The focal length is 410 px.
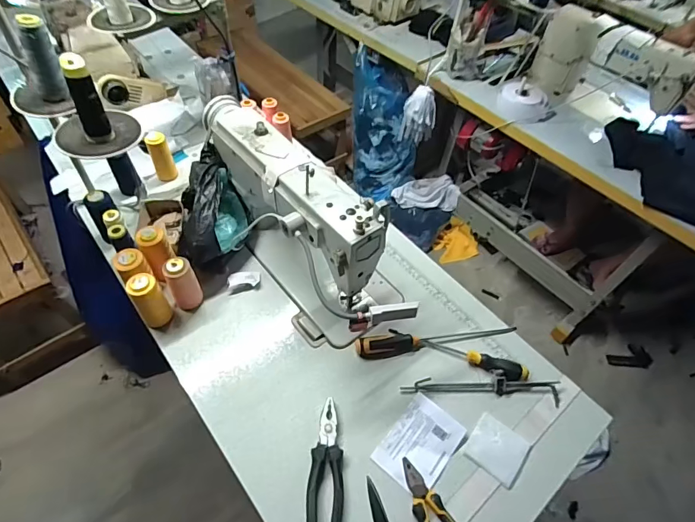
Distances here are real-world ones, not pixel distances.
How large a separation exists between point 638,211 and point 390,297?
728mm

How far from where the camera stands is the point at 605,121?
1193 millimetres

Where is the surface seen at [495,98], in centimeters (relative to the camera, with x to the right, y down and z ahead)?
(44.2, -48.3, 123.2)

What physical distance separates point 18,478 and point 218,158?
3.744ft

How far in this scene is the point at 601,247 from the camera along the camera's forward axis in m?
1.67

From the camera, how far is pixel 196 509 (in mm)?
1219

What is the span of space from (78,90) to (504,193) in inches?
74.98

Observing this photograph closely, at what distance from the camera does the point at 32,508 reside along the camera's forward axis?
1161 mm

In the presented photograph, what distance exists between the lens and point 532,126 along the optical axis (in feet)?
3.99

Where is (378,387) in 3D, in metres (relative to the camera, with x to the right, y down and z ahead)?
(0.053, 0.217, 0.706)

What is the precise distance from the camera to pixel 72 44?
3.317ft

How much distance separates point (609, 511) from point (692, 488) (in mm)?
290

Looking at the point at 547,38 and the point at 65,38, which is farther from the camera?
the point at 547,38

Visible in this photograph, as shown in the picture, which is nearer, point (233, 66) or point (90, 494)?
point (233, 66)

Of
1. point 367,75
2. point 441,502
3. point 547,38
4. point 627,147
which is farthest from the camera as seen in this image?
point 367,75

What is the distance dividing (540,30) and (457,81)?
0.30 m

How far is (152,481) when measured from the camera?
124.6cm

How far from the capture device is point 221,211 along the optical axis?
85.0 cm

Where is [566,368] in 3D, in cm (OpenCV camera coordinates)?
(81.6, 40.2, 153.9)

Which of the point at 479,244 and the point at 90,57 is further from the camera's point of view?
the point at 479,244

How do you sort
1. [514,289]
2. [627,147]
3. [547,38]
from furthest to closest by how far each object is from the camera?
1. [514,289]
2. [547,38]
3. [627,147]

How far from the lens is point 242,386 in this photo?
69.7 cm

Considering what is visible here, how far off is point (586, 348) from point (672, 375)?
31.2 cm
